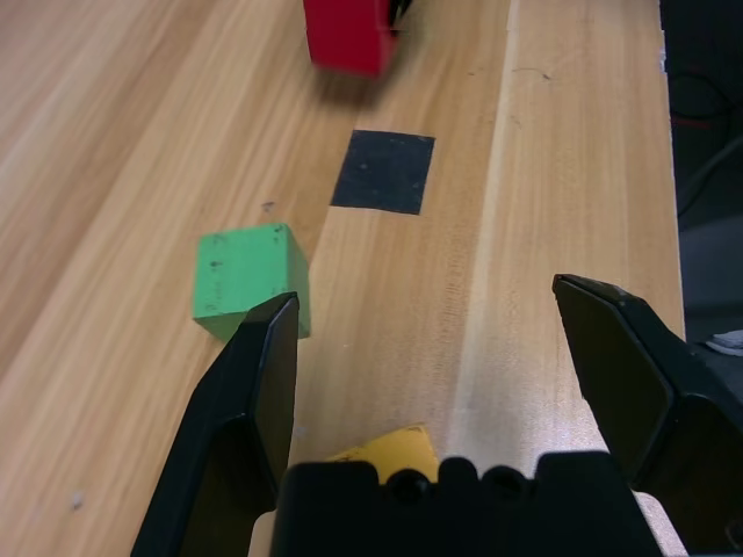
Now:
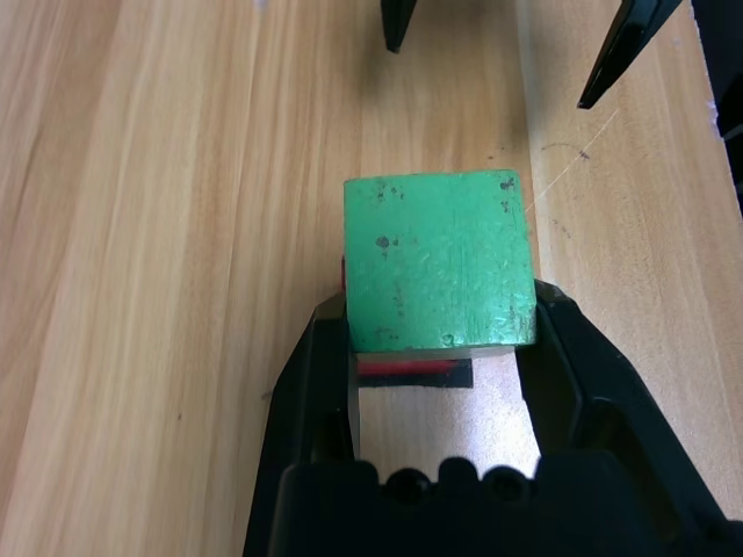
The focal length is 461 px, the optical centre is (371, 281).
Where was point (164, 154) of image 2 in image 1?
[232, 56]
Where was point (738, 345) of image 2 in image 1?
[648, 211]
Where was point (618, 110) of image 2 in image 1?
[580, 49]
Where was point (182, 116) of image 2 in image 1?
[251, 35]
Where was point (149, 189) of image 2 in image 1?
[216, 75]
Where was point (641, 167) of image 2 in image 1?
[591, 87]
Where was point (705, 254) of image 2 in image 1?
[633, 148]
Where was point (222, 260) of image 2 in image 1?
[255, 121]
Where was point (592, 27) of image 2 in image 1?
out of view
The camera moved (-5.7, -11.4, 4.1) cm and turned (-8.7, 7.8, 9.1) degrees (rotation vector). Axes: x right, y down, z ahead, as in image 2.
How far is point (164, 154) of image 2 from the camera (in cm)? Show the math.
In image 1: (232, 56)
Lens distortion: small
With the camera's turn undone = (232, 56) rotated by (8.7, -7.8, -9.1) degrees = (97, -21)
Disparity in y = -21 − 154 = -175 px
Pixels from centre = -21 − 281 = -302 px
Depth = (focal length × move down − pixels from centre × move ahead) / disparity = (461 × (-11.4) − (-302) × 4.1) / (-175) = (-5255.4 − (-1238.2)) / (-175) = -4017.2 / (-175) = 23.0 cm
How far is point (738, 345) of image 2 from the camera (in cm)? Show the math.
In image 1: (648, 211)
Lens distortion: small
With the camera's turn undone = (648, 211) rotated by (8.7, -7.8, -9.1) degrees = (559, 107)
Disparity in y = 107 − 345 = -238 px
Pixels from centre = 107 − 281 = -174 px
Depth = (focal length × move down − pixels from centre × move ahead) / disparity = (461 × (-11.4) − (-174) × 4.1) / (-238) = (-5255.4 − (-713.4)) / (-238) = -4542 / (-238) = 19.1 cm
